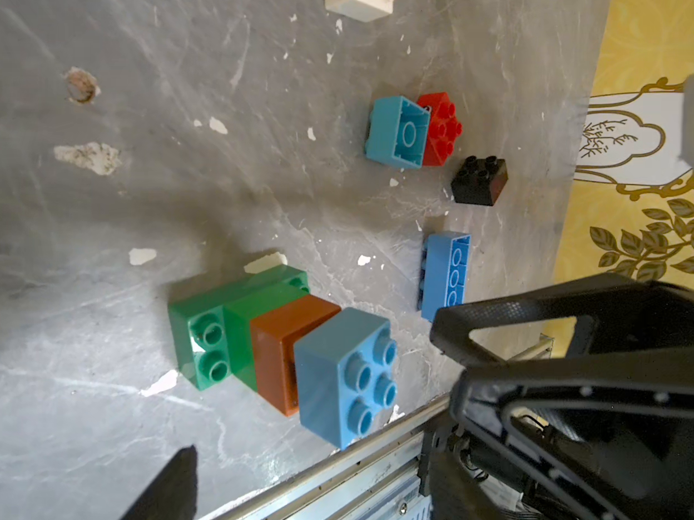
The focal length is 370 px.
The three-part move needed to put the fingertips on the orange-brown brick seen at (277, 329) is 1.1 centimeters left, 0.6 centimeters up and 4.7 centimeters forward.
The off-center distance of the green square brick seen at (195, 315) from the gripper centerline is 4.4 centimeters left.
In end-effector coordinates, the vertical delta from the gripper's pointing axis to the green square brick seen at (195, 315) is 0.4 centimeters up.
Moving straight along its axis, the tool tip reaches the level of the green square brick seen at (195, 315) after 5.9 centimeters.
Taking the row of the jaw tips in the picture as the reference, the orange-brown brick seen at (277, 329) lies above it.
